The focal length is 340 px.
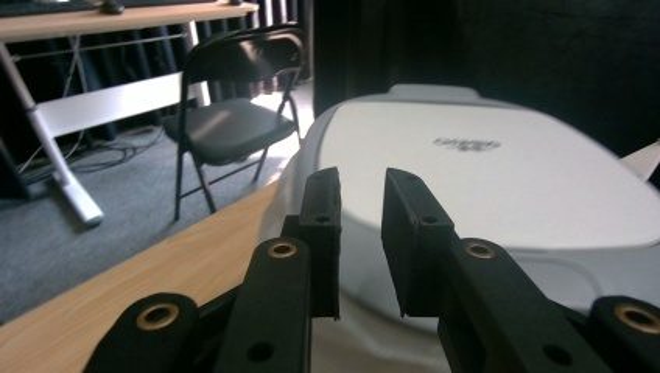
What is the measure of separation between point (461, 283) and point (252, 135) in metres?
1.106

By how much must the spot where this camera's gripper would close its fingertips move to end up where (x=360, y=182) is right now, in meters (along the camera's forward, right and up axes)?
(0.053, 0.005, 0.010)

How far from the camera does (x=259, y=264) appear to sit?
67 mm

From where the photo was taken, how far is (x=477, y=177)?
0.174 m

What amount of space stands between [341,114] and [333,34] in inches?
53.11

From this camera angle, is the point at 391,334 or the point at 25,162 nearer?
the point at 391,334

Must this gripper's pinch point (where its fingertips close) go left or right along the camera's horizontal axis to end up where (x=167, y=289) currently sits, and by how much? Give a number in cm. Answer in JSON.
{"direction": "left", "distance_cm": 20.9}

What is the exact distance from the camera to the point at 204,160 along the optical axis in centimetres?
104.8

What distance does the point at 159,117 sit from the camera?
6.902ft

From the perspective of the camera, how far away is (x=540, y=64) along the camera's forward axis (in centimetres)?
116.3

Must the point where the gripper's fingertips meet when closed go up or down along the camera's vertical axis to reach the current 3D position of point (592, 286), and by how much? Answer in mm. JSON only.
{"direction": "down", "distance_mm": 25}

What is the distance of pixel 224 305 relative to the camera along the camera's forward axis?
6.6 centimetres

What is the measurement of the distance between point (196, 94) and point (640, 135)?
1965 millimetres

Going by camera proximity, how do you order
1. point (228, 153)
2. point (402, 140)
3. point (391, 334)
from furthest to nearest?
point (228, 153) > point (402, 140) > point (391, 334)

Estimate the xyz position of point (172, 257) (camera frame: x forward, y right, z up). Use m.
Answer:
(0.456, -0.214, -0.095)

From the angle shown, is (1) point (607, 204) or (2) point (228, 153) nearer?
(1) point (607, 204)

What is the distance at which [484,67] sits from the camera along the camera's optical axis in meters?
1.292

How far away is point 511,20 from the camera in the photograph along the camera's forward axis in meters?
1.176

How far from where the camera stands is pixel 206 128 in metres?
1.140

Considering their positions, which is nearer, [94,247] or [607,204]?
[607,204]

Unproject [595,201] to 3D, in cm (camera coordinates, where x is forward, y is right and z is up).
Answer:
(16.1, 12.7, -0.7)

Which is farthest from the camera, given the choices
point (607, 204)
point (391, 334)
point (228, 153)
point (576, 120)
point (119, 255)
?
point (119, 255)

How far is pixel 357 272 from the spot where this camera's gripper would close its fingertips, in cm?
2.6

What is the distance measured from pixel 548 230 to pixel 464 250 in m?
0.094

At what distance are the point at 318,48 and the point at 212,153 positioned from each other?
2.428 feet

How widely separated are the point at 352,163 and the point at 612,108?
1.283m

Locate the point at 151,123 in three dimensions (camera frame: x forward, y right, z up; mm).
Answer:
(2121, -1124, 401)
